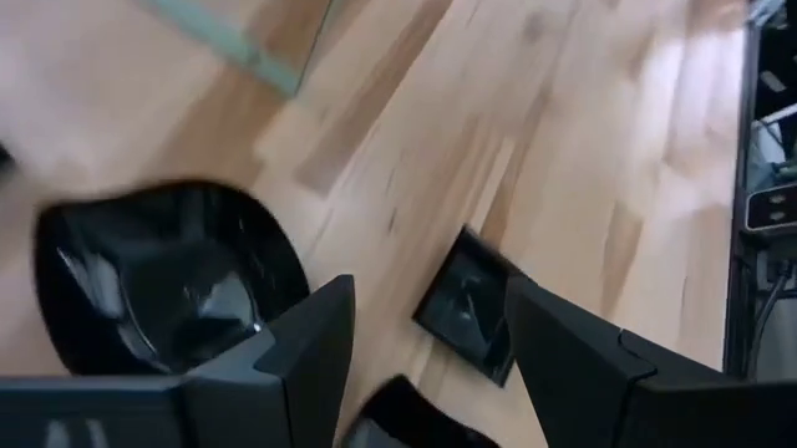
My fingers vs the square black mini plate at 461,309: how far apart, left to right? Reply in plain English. Measured sideways from the fingers, the position of the square black mini plate at 461,309 is 2.0 cm to the right.
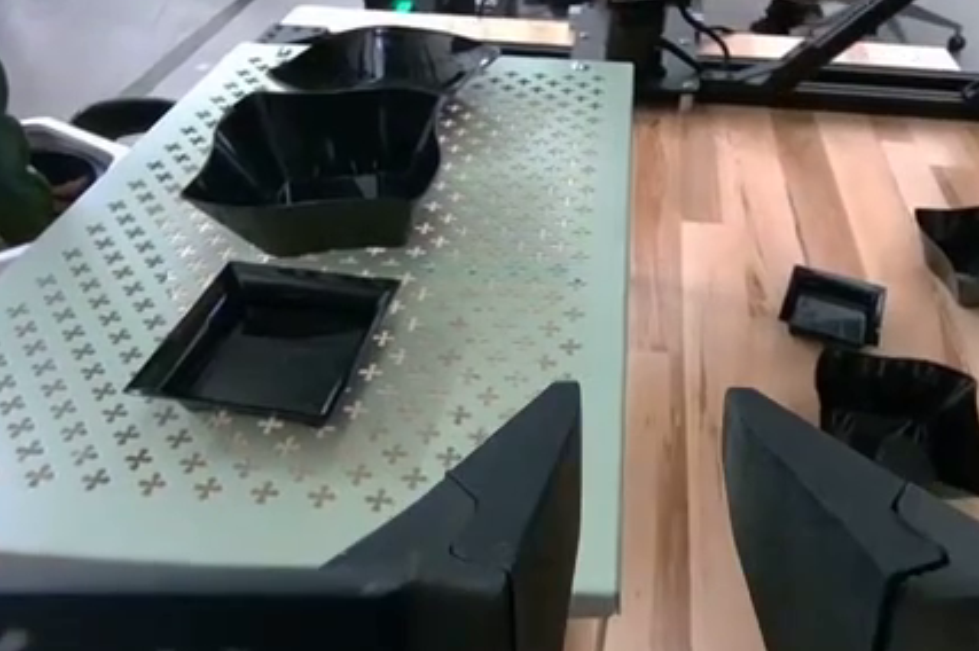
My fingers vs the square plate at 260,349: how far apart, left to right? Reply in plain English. Measured sideways from the fingers, the position of the square plate at 260,349 is 12.2 cm to the left.
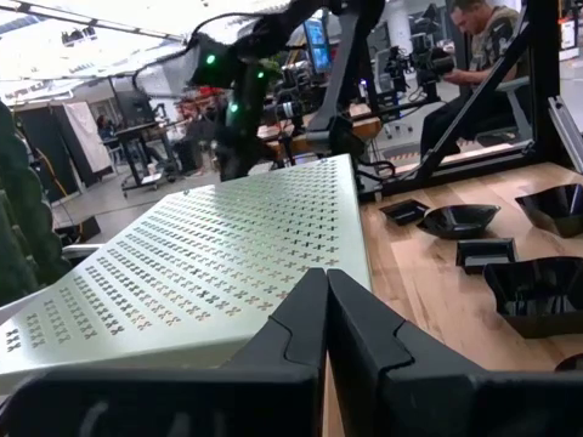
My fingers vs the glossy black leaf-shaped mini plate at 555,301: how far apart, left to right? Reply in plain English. Measured sideways from the fingers, the position of the glossy black leaf-shaped mini plate at 555,301 is 28.0 cm to the right.
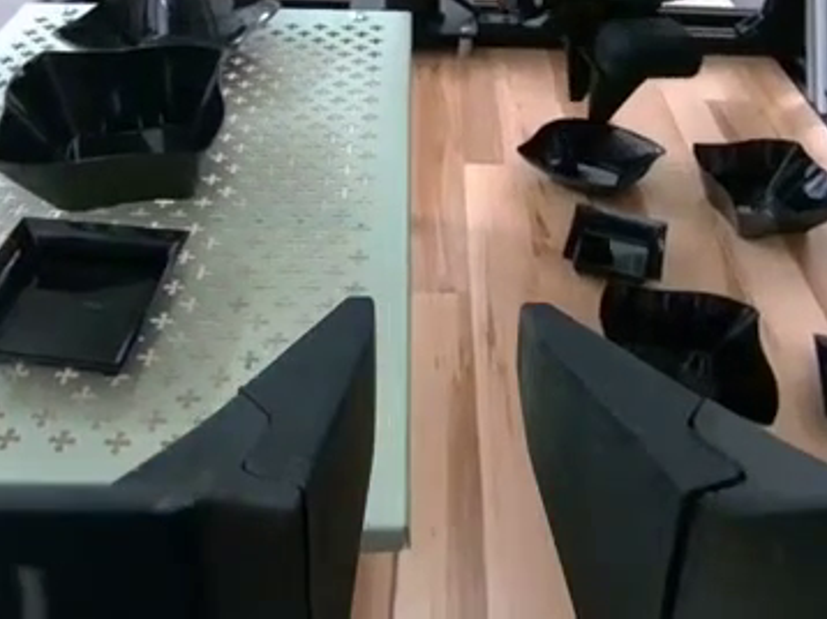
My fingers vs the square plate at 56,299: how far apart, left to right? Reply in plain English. Measured sideways from the fingers, the position of the square plate at 56,299 is 12.6 cm to the left.
